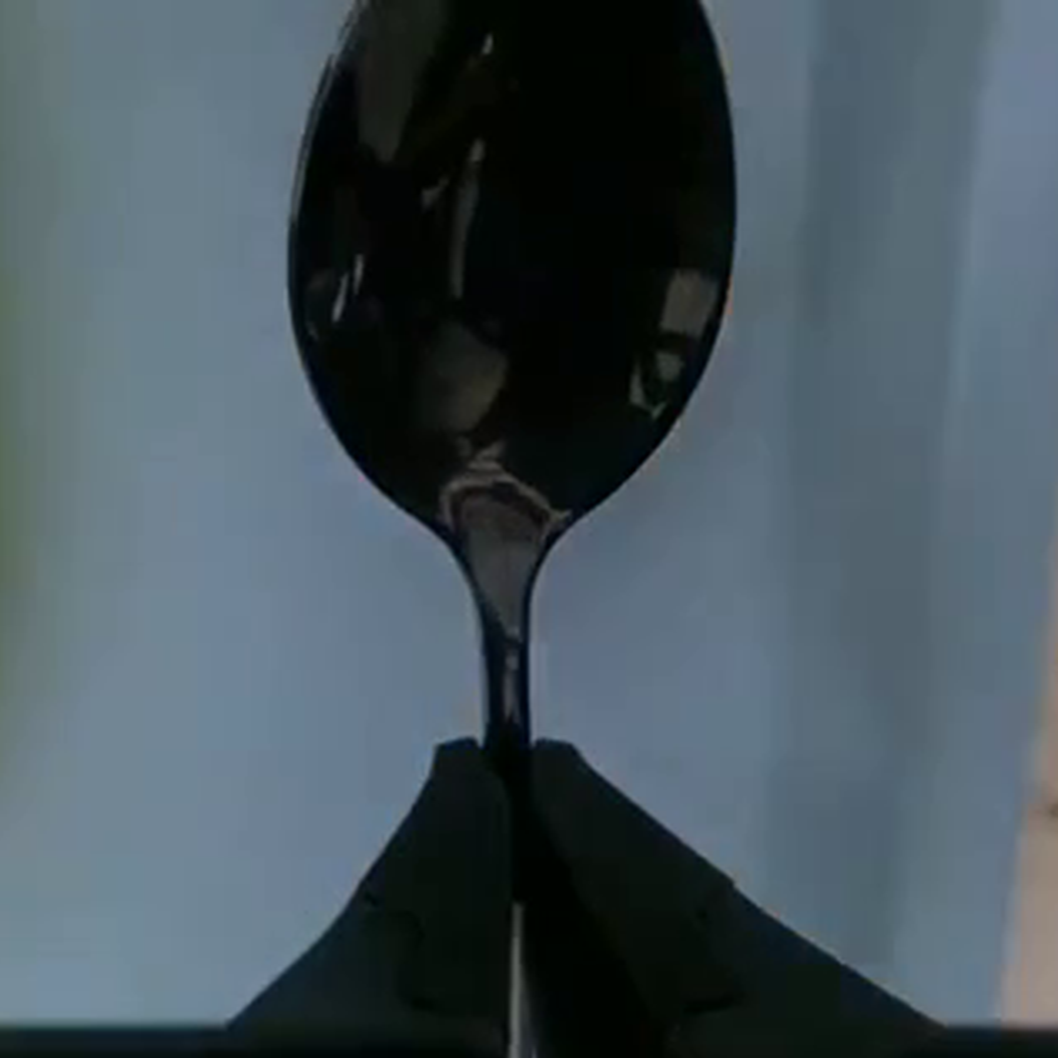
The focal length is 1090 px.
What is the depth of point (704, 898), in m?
0.07
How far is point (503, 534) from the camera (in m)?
0.10
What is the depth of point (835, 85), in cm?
9.7
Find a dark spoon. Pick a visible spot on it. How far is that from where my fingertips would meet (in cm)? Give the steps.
Where the fingertips would meet: at (515, 790), depth ~ 10.9 cm
Dark spoon: at (513, 199), depth ~ 8.9 cm
Forward = object depth - fingertip depth = 8.9 - 10.9 = -2.0 cm
Right of the fingertips ~ -0.2 cm
Down from the fingertips ~ -5.2 cm
Distance = sqrt(forward**2 + right**2 + down**2) = sqrt((-2.0)**2 + (-0.2)**2 + (-5.2)**2) = 5.6 cm
